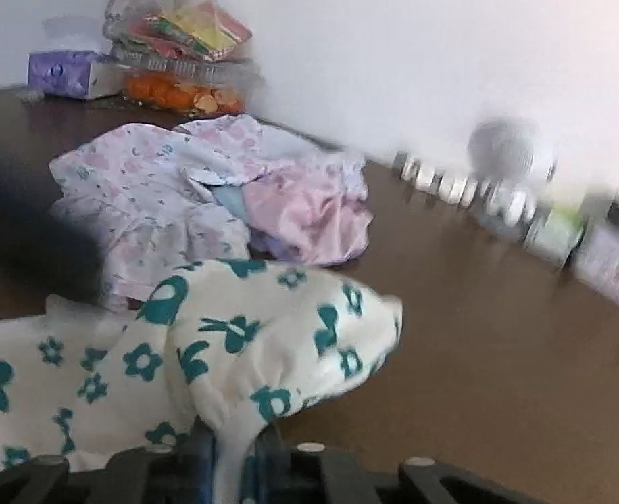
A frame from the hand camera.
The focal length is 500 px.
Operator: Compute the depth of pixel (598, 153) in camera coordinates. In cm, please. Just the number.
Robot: 56.1
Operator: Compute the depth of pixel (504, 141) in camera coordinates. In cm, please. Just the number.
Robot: 57.8
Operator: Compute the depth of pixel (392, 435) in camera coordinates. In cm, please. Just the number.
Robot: 26.4
